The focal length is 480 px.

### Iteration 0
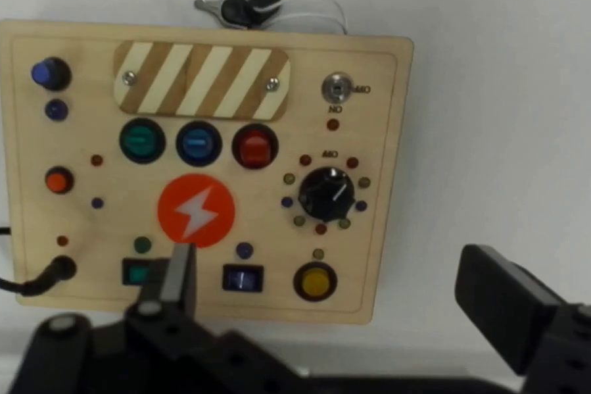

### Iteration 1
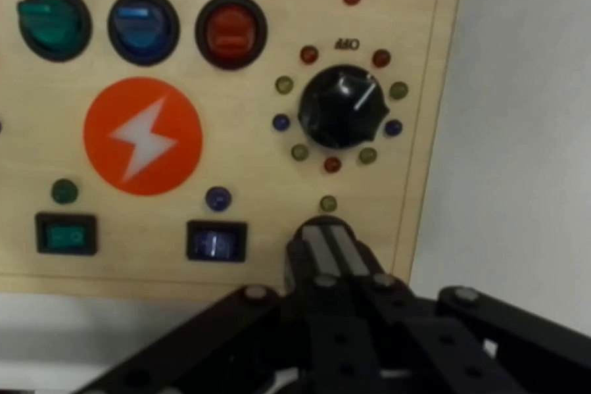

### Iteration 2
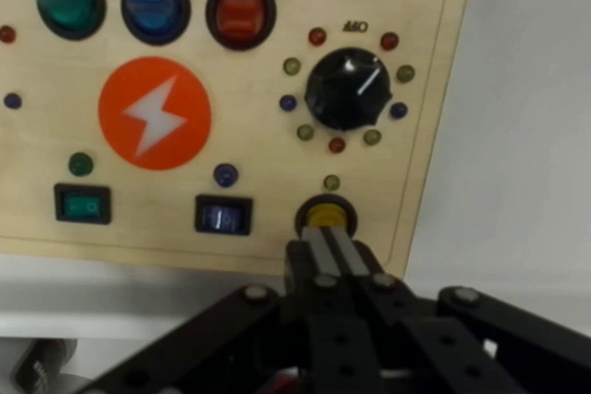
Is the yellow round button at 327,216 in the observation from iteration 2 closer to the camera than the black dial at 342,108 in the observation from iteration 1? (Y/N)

N

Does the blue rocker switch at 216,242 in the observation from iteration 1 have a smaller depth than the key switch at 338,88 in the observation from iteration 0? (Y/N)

Y

